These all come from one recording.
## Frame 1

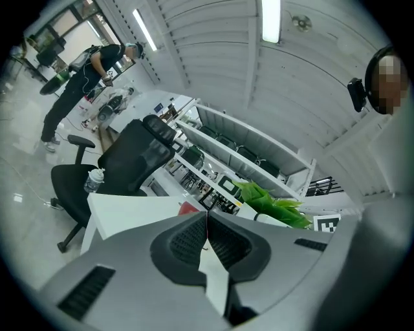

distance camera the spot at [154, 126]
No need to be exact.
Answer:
Somewhere near 0.8 m.
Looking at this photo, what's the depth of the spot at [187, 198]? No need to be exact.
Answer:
Depth: 1.4 m.
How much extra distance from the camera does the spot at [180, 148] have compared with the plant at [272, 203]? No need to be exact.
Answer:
It's 1.3 m deeper.
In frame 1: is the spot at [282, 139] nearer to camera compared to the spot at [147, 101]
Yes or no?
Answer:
Yes
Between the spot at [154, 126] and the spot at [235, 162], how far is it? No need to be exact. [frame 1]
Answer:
1.1 m or so.
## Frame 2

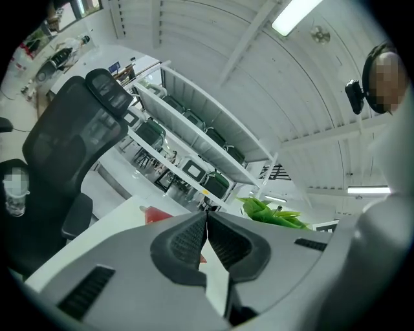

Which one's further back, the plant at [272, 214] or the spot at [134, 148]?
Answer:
Farther: the spot at [134, 148]
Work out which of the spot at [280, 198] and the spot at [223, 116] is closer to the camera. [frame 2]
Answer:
Going with the spot at [223, 116].
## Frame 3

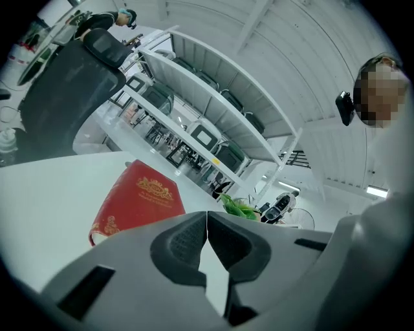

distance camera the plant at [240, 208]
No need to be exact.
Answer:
Close to 0.3 m.
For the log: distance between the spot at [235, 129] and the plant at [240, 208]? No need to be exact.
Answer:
roughly 0.9 m
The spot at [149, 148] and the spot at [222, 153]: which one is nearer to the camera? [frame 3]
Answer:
Going with the spot at [222, 153].
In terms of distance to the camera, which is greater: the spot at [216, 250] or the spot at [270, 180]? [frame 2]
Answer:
The spot at [270, 180], I'd say.
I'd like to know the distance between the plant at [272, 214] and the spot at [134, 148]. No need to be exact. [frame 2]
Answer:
5.0 m or so.
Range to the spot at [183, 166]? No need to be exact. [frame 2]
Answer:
1.0 m or so.
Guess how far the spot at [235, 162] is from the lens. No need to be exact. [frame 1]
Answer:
Its depth is about 1.4 m.
